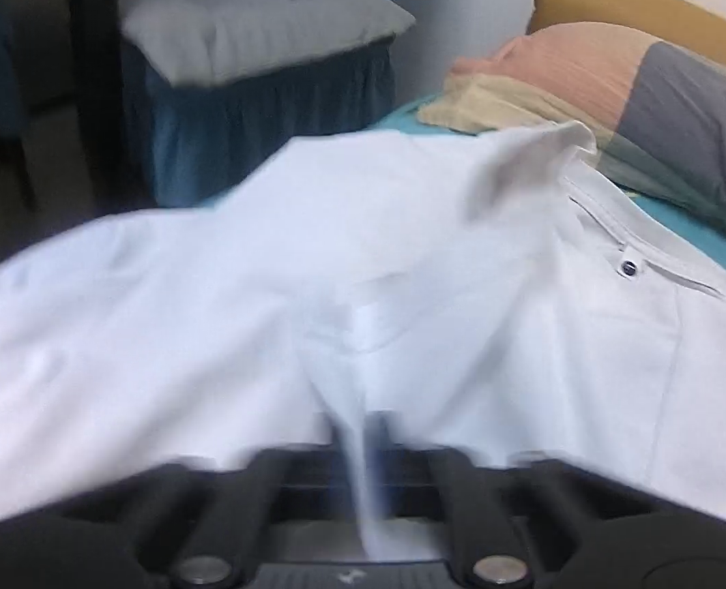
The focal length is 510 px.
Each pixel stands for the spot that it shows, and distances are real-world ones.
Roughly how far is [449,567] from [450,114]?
1.454ft

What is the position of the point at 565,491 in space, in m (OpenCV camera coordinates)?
(0.033, 0.032, 0.074)

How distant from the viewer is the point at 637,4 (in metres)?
0.582

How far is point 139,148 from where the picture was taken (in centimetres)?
61.3

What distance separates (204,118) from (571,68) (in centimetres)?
41.9

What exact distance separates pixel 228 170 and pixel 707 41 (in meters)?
0.723

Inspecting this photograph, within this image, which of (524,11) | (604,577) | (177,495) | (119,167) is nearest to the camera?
(604,577)

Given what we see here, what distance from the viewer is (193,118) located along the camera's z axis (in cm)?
56.4

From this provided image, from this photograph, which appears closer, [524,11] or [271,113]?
[271,113]

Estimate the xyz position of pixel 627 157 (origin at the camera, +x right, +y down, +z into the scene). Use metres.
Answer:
(0.221, -0.116, 0.374)

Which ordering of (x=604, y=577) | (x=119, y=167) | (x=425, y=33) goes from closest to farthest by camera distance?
(x=604, y=577) < (x=119, y=167) < (x=425, y=33)

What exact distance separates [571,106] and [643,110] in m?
0.067

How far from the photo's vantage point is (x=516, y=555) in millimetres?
60

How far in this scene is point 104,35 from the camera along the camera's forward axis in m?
0.494

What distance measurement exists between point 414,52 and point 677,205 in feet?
2.425

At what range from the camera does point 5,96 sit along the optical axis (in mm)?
705

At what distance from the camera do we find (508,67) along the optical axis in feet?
1.546

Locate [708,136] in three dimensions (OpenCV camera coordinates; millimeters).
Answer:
(301, -139, 352)

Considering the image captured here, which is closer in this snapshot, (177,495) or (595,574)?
(595,574)

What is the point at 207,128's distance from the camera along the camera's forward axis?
581mm

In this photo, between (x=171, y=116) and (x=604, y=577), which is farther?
(x=171, y=116)

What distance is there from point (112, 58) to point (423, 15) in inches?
25.11

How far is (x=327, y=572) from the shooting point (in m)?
0.058
